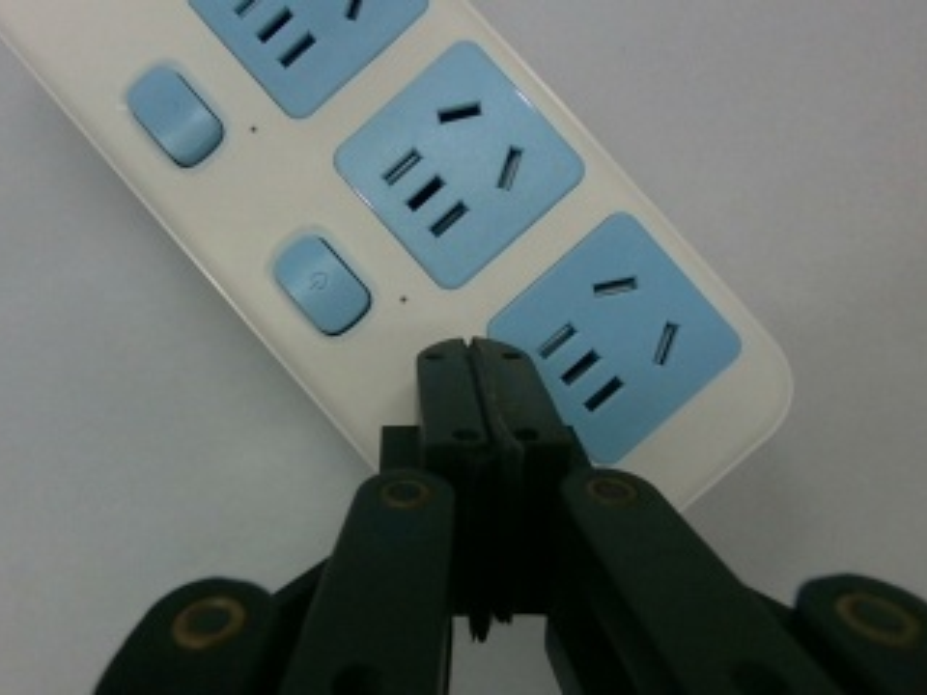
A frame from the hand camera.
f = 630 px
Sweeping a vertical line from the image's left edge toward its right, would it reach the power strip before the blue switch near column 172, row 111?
No
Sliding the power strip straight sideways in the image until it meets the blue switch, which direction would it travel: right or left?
Left
